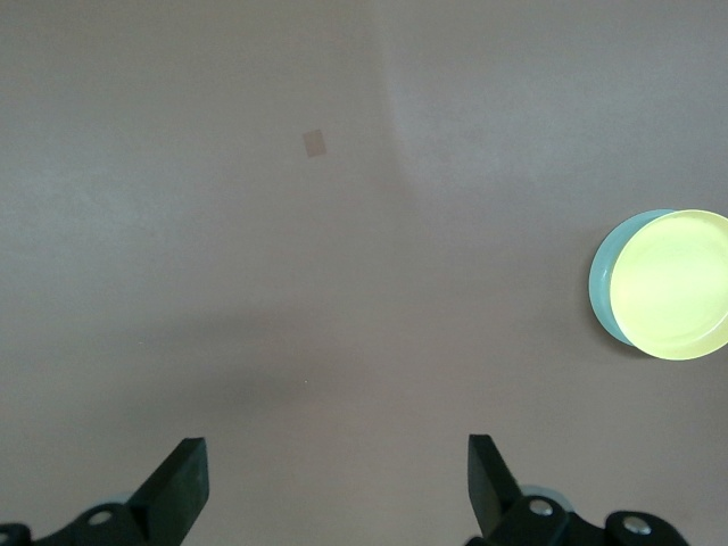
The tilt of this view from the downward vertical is 7°.
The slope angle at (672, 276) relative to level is 4°.
